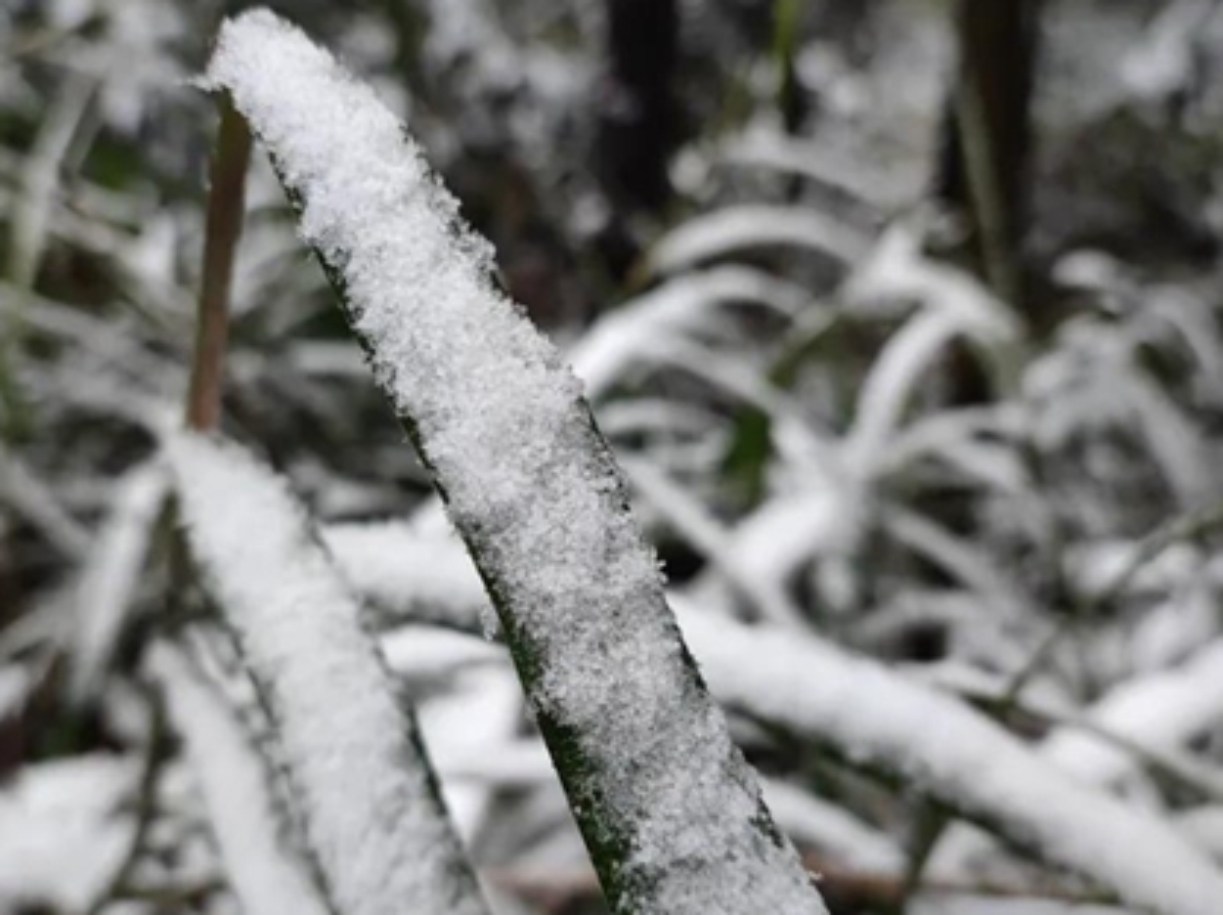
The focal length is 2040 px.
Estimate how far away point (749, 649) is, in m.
0.275
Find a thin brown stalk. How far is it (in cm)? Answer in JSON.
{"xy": [218, 265], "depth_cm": 23.8}
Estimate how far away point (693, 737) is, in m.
0.167
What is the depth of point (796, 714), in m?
0.268
